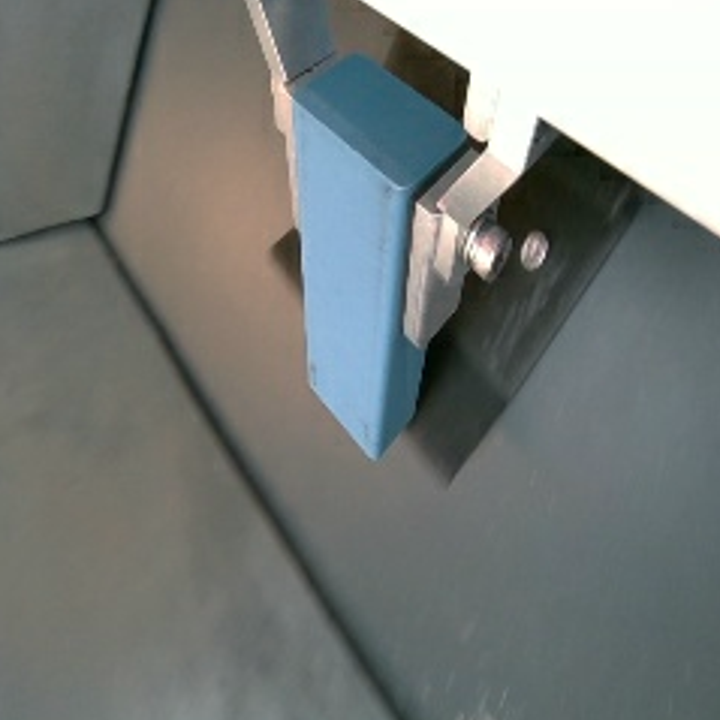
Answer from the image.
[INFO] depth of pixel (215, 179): 29.8 centimeters.
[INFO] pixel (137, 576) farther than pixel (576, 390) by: 8.7 centimeters.
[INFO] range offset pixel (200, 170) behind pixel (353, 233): 17.6 centimeters.
